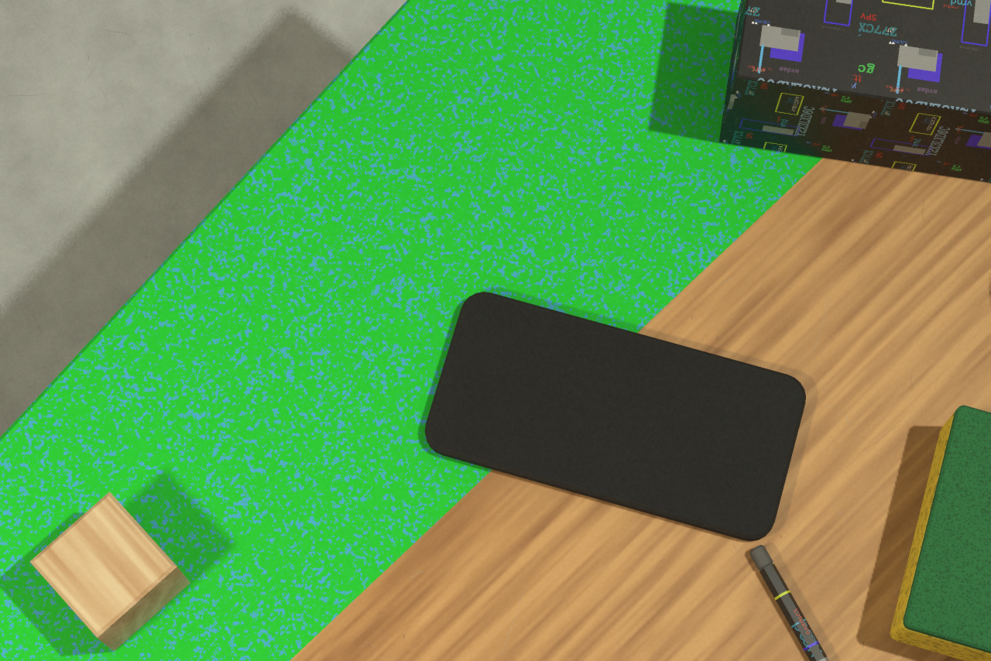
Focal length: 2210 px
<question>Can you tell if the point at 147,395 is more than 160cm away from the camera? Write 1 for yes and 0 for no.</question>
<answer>0</answer>
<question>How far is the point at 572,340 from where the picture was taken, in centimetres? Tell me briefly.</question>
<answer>It's roughly 95.1cm from the lens.</answer>
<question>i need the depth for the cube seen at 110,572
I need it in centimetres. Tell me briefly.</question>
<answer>The cube seen at 110,572 sits about 89.1cm away.</answer>
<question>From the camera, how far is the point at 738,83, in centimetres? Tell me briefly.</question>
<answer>Close to 91.8cm.</answer>
